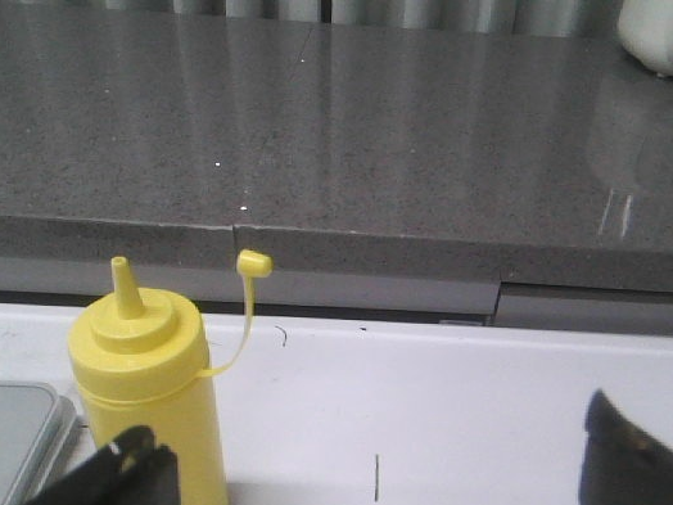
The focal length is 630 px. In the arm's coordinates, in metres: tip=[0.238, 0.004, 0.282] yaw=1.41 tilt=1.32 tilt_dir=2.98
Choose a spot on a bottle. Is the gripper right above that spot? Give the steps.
Bottle: pixel (139, 350)
Going straight down, the gripper lands: below the picture
Error right in the picture ~ -0.101 m
Error up in the picture ~ 0.139 m
Picture right, in the arm's axes = (cos(yaw), sin(yaw)) = (cos(1.41), sin(1.41)) = (0.160, 0.987)
Picture up, in the arm's axes = (-sin(yaw), cos(yaw)) = (-0.987, 0.160)
Move = error right * picture right + error up * picture up = -0.101 * (0.160, 0.987) + 0.139 * (-0.987, 0.160) = (-0.153, -0.077) m
New position = tip + move = (0.238, 0.004) + (-0.153, -0.077) = (0.085, -0.073) m
Length of the move = sqrt((-0.153)**2 + (-0.077)**2) = 0.171 m
Lined up (within 0.02 m)? 0.171 >= 0.02, so no
